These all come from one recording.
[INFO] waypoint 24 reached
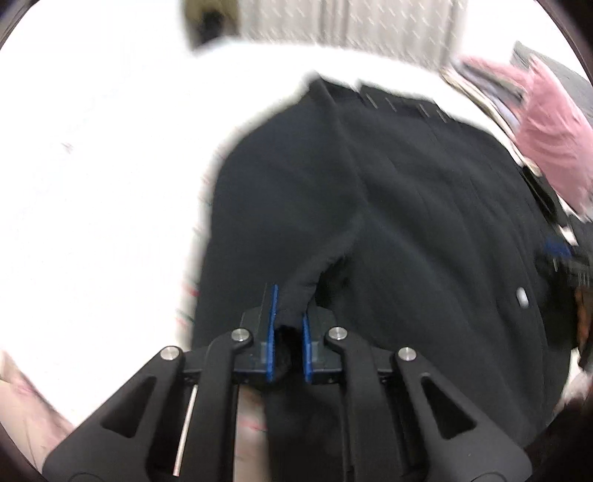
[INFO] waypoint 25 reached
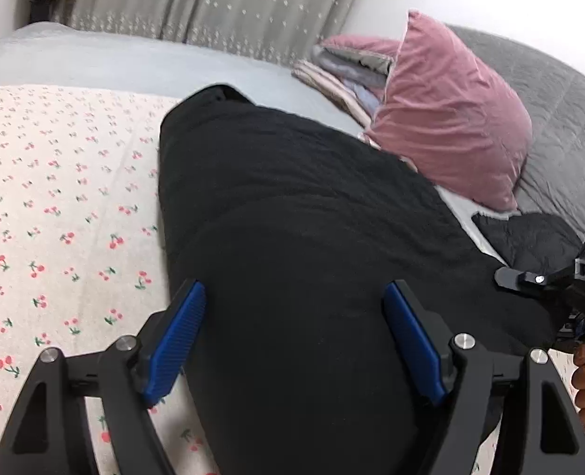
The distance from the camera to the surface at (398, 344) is 3.7 inches.
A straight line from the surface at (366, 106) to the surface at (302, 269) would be 32.3 inches long.
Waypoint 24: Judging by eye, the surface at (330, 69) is 24.1 inches from the camera.
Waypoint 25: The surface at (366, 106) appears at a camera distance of 31.4 inches.
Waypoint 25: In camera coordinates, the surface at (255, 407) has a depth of 3.5 inches.
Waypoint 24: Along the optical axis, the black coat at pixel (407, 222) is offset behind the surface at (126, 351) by 2.4 inches.
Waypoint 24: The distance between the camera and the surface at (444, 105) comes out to 23.3 inches.
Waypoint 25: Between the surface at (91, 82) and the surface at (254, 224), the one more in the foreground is the surface at (254, 224).
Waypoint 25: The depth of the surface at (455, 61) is 19.3 inches.
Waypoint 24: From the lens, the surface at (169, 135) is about 13.4 inches away.
